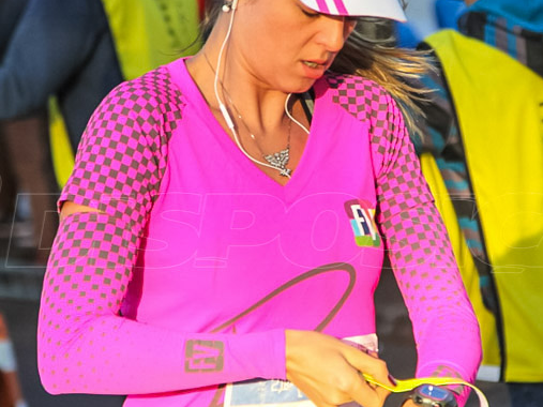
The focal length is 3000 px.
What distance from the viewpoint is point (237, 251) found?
474 cm

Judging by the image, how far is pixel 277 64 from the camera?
4819mm

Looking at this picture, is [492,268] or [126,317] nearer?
[126,317]

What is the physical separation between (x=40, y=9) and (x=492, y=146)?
8.10ft

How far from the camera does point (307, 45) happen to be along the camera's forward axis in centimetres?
478

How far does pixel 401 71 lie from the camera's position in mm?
5521

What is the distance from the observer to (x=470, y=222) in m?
7.26

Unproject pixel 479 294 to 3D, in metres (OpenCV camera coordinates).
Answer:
(0.51, 0.22, 7.37)

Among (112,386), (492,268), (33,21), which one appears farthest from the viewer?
(33,21)

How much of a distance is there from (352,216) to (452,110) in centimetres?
225

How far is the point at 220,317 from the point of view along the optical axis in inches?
186

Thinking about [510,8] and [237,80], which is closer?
[237,80]

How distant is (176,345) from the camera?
442cm

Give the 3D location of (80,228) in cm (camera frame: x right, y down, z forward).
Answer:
(-29, 4, 452)

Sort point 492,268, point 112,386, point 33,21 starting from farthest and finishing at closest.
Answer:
point 33,21, point 492,268, point 112,386

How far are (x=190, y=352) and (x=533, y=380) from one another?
2.93m

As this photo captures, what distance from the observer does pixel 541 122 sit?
282 inches

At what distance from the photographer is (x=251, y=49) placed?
191 inches

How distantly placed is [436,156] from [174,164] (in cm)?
258

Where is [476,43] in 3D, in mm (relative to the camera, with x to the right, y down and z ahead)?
(495, -388, 7261)

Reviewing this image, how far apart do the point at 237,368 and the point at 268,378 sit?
179 mm

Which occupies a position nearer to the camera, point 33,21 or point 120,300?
point 120,300

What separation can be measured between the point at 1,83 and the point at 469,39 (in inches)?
81.1
